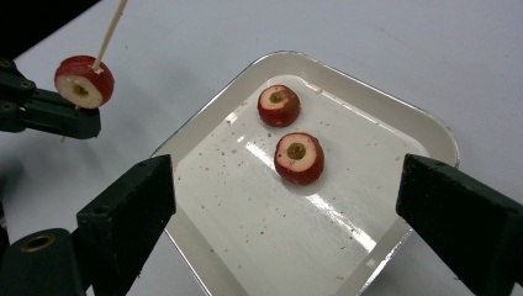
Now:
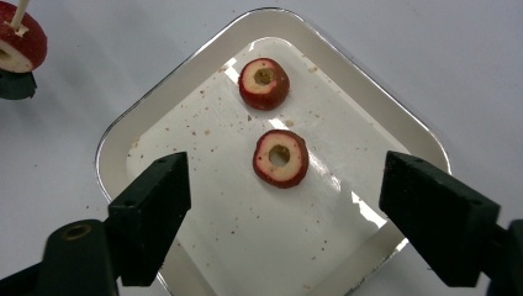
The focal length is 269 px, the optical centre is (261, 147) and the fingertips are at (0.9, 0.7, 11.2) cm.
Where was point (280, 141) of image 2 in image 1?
[295, 140]
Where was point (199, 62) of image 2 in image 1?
[225, 98]
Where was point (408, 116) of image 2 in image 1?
[408, 108]
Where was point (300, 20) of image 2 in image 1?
[301, 55]
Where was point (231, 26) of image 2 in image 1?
[249, 68]
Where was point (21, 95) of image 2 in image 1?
[89, 134]
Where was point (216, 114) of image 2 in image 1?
[241, 136]
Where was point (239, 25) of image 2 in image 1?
[256, 67]
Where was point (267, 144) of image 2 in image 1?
[284, 144]
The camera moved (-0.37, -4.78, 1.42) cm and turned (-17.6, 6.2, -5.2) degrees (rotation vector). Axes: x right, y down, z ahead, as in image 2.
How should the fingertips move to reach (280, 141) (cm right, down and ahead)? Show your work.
Same point in image 1: (295, 140)
Lens distortion: small
Without the rotation = (295, 140) rotated by (17.6, -6.2, 5.2) degrees = (271, 56)
Parallax in y = 56 - 141 = -85 px
Pixels from centre = 56 - 147 = -91 px
Depth = (focal length × move down - pixels from centre × move ahead) / parallax = (269 × (-4.78) - (-91) × 1.42) / (-85) = (-1285.82 - (-129.22)) / (-85) = -1156.6 / (-85) = 13.6 cm
Right of the camera = (x - centre x) × depth / focal length = (280 - 261) × 13.6 / 269 = 1.0 cm
Down from the camera = (y - centre y) × depth / focal length = (141 - 147) × 13.6 / 269 = -0.3 cm
From the fingertips = (right, down, depth) - fingertips = (1.0, -0.3, 13.6) - (0.9, 0.7, 11.2) = (0.1, -1.0, 2.4) cm
Between the fingers? no
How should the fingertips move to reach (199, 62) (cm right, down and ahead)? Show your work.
Same point in image 1: (225, 98)
Lens distortion: small
Without the rotation = (225, 98) rotated by (17.6, -6.2, 5.2) degrees = (198, -3)
Parallax in y = -3 - 62 = -65 px
Pixels from centre = -3 - 147 = -150 px
Depth = (focal length × move down - pixels from centre × move ahead) / parallax = (269 × (-4.78) - (-150) × 1.42) / (-65) = (-1285.82 - (-213)) / (-65) = -1072.82 / (-65) = 16.5 cm
Right of the camera = (x - centre x) × depth / focal length = (199 - 261) × 16.5 / 269 = -3.8 cm
Down from the camera = (y - centre y) × depth / focal length = (62 - 147) × 16.5 / 269 = -5.2 cm
From the fingertips = (right, down, depth) - fingertips = (-3.8, -5.2, 16.5) - (0.9, 0.7, 11.2) = (-4.7, -5.9, 5.3) cm
Between the fingers? no
